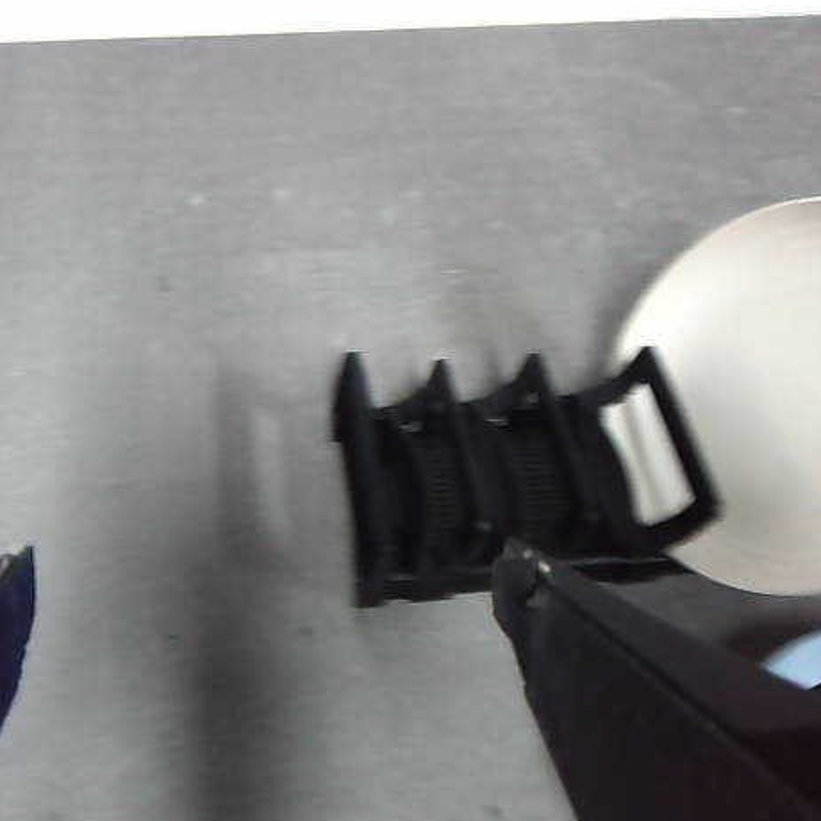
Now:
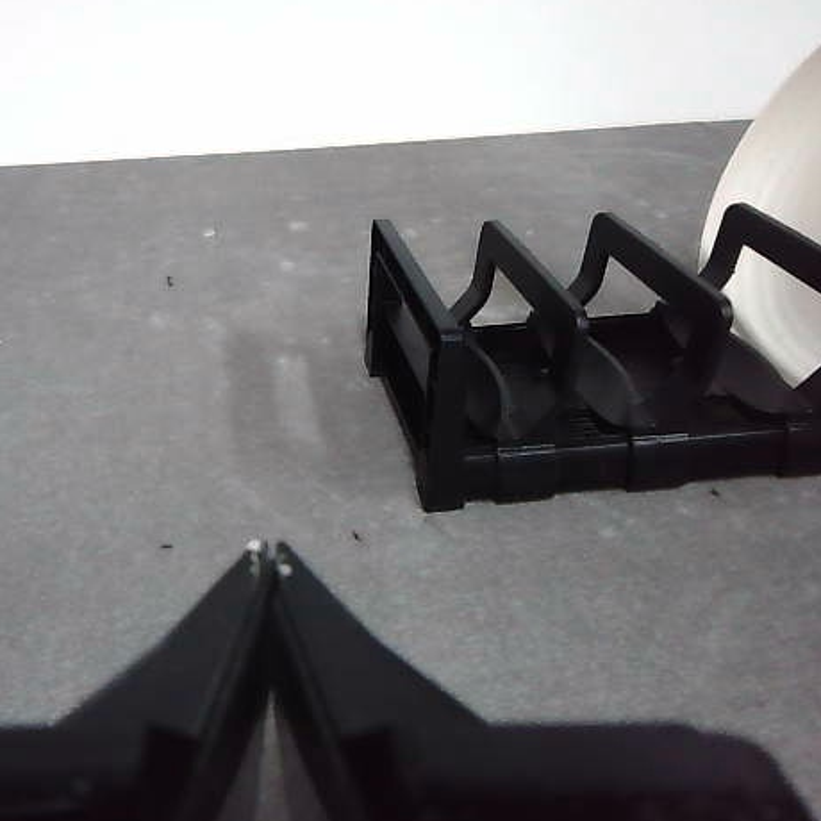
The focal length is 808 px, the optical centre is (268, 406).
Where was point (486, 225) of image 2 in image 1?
[436, 362]
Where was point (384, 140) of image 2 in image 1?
[379, 22]
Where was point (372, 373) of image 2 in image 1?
[332, 440]
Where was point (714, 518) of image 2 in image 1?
hidden
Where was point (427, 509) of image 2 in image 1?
[359, 605]
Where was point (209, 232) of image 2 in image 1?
[197, 201]
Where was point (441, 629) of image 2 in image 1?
[356, 723]
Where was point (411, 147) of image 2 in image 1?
[405, 42]
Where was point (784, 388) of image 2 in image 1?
[636, 522]
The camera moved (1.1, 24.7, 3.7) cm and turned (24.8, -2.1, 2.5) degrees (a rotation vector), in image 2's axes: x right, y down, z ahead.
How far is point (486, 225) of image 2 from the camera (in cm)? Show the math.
Same point in image 1: (436, 362)
Lens distortion: small
Without the rotation = (436, 362) rotated by (-24.8, 2.1, -2.5) degrees = (487, 719)
Shift in y = 719 - 225 = 494 px
Pixels from centre = 719 - 406 = 313 px
Depth = (focal length * move down - pixels from centre * move ahead) / shift = (808 * 24.7 - 313 * 3.7) / 494 = (19957.6 - 1158.1) / 494 = 18799.5 / 494 = 38.1 cm
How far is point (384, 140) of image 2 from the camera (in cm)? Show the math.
Same point in image 1: (379, 22)
Lens distortion: small
Without the rotation = (379, 22) rotated by (-24.8, 2.1, -2.5) degrees = (389, 392)
Shift in y = 392 - 140 = 252 px
Pixels from centre = 392 - 406 = -14 px
Depth = (focal length * move down - pixels from centre * move ahead) / shift = (808 * 24.7 - (-14) * 3.7) / 252 = (19957.6 - (-51.8)) / 252 = 20009.4 / 252 = 79.4 cm
